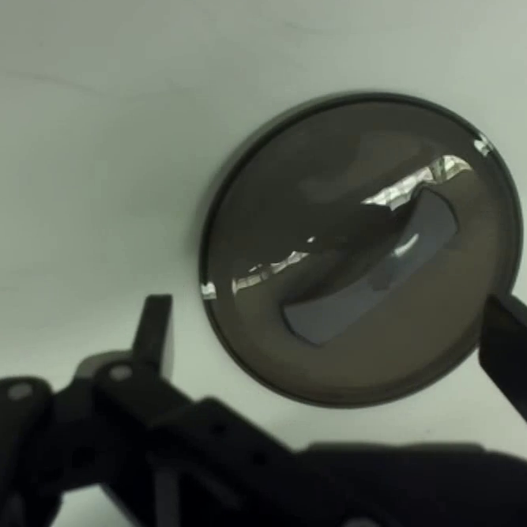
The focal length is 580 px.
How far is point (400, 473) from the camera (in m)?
0.091
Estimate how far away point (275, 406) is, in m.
0.223
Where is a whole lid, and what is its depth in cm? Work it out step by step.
Pixel: (303, 196)
Endpoints: (199, 250), (521, 250)
Apparent span = 521 - 199 = 322 px
Real span: about 11.7 cm
Distance = focal length * real span / apparent span = 580 * 11.7 / 322 = 21.1 cm
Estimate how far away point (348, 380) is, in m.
0.219
